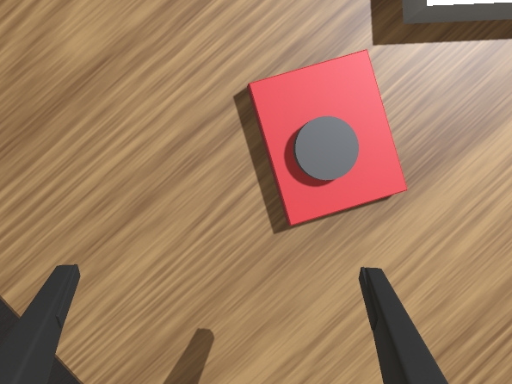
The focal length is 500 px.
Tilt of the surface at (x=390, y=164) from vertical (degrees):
90°
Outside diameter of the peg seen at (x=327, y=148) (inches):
1.0 inches
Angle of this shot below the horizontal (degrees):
84°
